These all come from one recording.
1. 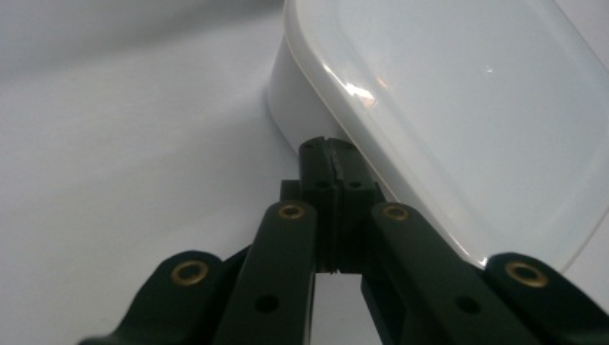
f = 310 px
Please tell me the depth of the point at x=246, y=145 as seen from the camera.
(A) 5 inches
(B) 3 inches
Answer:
A
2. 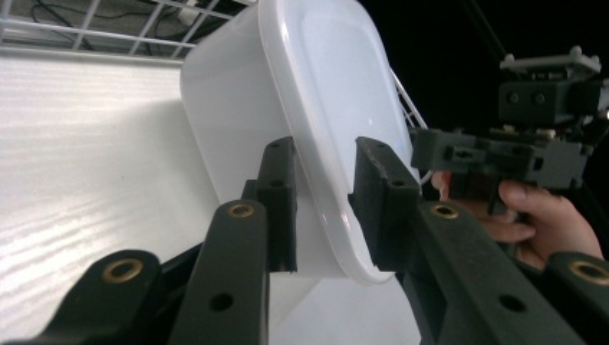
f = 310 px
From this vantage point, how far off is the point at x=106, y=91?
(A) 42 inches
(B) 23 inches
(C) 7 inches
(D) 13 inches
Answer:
D
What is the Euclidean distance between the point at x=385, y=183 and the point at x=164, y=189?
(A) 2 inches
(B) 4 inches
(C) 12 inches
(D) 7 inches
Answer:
C
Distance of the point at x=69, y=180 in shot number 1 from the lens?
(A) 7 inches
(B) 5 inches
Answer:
B
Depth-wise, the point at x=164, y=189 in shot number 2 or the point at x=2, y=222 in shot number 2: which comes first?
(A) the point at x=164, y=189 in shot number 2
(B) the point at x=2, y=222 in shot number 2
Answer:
B
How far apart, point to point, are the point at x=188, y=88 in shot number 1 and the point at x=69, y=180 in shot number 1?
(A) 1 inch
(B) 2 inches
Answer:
B
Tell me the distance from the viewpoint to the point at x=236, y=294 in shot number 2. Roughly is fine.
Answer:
2 inches
